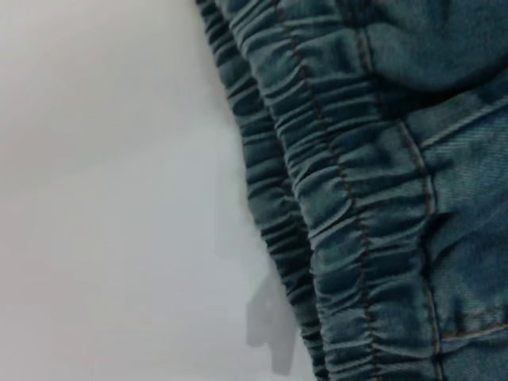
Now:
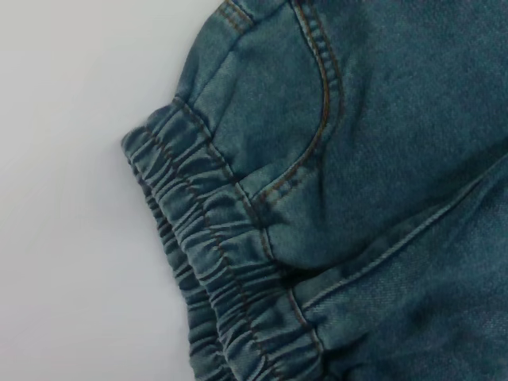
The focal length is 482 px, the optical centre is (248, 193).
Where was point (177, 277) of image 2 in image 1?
[230, 98]
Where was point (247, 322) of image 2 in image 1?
[332, 156]
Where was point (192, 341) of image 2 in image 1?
[250, 182]
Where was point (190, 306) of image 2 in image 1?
[246, 139]
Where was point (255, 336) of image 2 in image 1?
[343, 174]
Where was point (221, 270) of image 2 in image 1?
[296, 84]
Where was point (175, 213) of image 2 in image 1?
[234, 1]
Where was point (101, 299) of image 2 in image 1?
[130, 125]
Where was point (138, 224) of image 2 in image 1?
[179, 24]
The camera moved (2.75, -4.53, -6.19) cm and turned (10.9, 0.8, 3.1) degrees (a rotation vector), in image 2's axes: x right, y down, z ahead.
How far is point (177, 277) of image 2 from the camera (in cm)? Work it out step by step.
Same point in image 1: (230, 98)
Lens distortion: small
Corrected for the turn = (230, 98) rotated by (-10.9, -0.8, -3.1) degrees = (221, 192)
Disparity in y = 192 - 277 = -85 px
Pixels from centre = 192 - 193 = -1 px
Depth = (focal length · move down - pixels from centre · move ahead) / disparity = (482 · (-4.53) - (-1) · (-6.19)) / (-85) = (-2183.46 - 6.19) / (-85) = -2189.65 / (-85) = 25.8 cm
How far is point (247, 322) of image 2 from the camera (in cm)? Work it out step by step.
Same point in image 1: (332, 156)
Lens distortion: small
Corrected for the turn = (332, 156) rotated by (-10.9, -0.8, -3.1) degrees = (326, 244)
Disparity in x = 326 - 247 = 79 px
Pixels from centre = 326 - 248 = 78 px
Depth = (focal length · move right - pixels from centre · move ahead) / disparity = (482 · 2.75 - 78 · (-6.19)) / 79 = (1325.5 - (-482.82)) / 79 = 1808.32 / 79 = 22.9 cm
